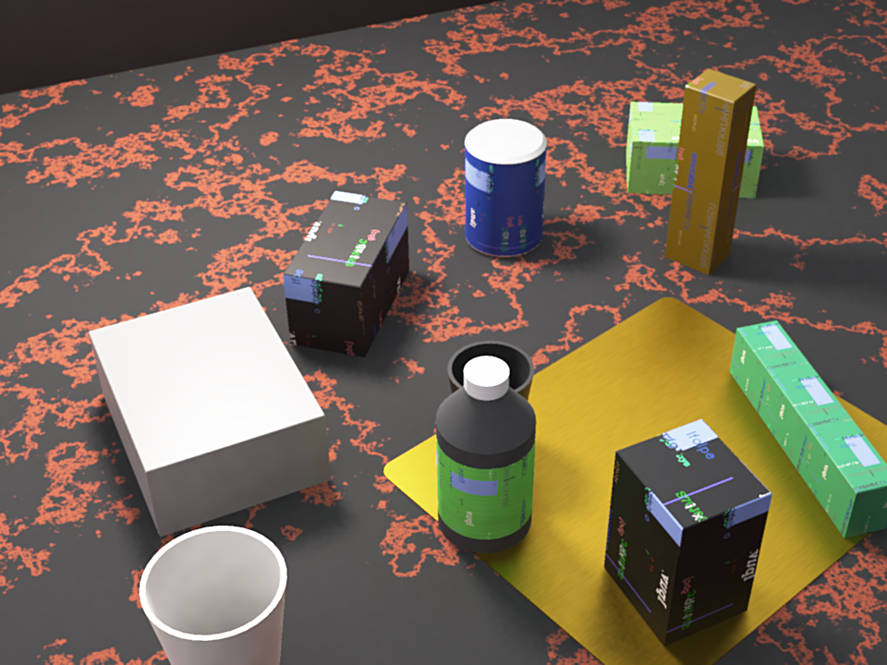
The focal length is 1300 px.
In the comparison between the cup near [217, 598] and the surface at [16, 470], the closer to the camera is the cup near [217, 598].
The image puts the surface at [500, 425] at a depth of 878 mm.
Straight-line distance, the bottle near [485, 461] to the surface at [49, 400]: 405 mm.
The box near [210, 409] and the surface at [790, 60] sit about 885 mm from each other.
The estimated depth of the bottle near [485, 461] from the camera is 882 mm.
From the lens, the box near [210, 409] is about 964 mm away.
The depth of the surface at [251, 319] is 1046 mm.
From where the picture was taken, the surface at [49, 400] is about 1076 mm away.
